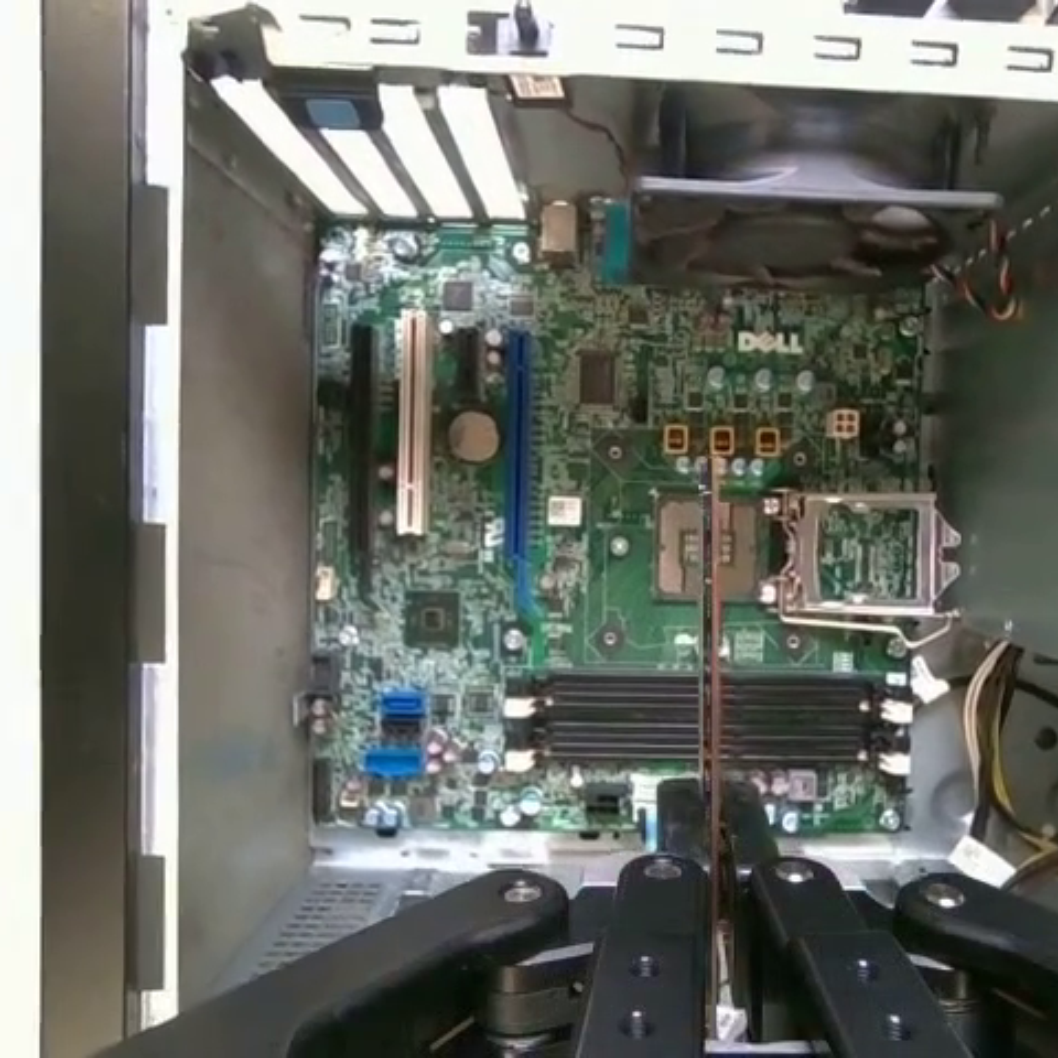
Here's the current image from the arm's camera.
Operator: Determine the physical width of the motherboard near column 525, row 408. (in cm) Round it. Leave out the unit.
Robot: 24
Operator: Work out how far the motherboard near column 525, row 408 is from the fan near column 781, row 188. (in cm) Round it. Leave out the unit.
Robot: 16
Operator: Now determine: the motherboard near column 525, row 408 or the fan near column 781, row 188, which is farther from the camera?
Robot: motherboard
